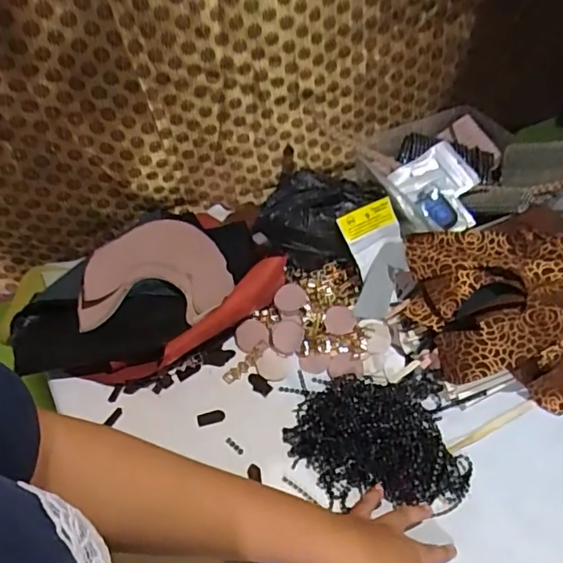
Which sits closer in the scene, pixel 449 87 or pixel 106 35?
pixel 106 35

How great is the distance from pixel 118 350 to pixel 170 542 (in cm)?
25.2

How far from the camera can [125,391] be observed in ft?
1.764

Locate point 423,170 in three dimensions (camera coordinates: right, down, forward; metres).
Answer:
(0.170, -0.131, 0.676)

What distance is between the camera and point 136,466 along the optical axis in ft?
1.082

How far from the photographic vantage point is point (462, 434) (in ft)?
1.709

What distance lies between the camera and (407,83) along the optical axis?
728mm

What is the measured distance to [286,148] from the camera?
0.731 metres

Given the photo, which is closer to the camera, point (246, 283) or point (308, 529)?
point (308, 529)

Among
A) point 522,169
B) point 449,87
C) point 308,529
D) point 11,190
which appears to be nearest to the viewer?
point 308,529

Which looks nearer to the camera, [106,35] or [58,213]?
[106,35]

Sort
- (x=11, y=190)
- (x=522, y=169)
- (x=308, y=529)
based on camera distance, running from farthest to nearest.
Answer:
(x=522, y=169) > (x=11, y=190) > (x=308, y=529)

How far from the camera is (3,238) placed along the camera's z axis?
0.649 metres

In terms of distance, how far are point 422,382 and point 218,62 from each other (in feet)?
1.340

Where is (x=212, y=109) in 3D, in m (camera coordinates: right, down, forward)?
(-0.083, -0.198, 0.643)

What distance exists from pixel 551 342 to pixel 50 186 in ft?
1.840

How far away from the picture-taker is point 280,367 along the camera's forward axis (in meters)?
0.559

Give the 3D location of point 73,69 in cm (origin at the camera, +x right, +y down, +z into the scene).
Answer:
(-21.5, -21.5, 55.7)

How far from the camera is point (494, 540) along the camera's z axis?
454 millimetres

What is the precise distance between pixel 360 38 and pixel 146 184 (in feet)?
0.998

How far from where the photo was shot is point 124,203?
0.680m

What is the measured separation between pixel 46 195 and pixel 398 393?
0.462 metres

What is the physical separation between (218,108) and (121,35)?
0.136 m
